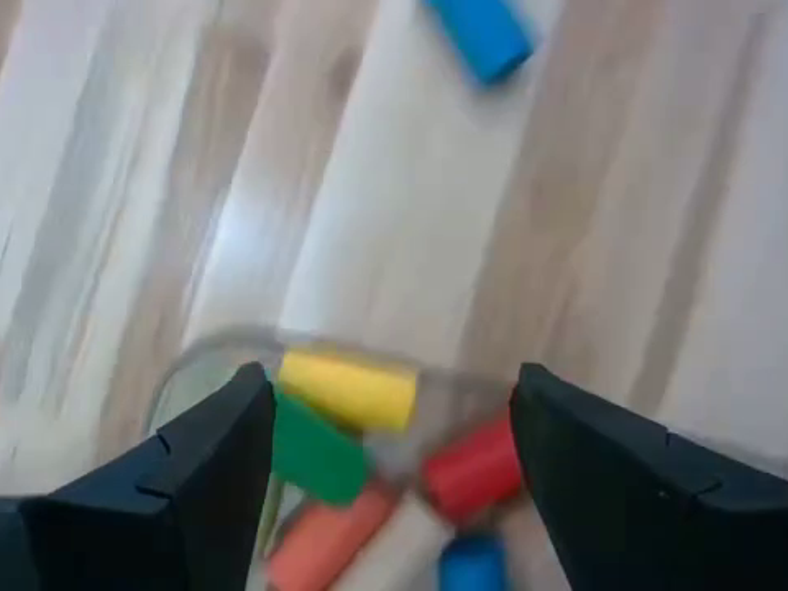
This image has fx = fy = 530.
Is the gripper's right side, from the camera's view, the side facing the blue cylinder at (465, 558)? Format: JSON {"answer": "yes"}
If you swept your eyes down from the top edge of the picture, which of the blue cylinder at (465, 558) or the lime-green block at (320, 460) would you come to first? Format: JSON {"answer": "the lime-green block"}
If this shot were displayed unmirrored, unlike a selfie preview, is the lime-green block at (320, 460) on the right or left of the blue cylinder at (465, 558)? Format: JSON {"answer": "left"}
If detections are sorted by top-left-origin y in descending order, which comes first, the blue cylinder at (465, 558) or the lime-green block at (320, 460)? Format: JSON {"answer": "the blue cylinder"}
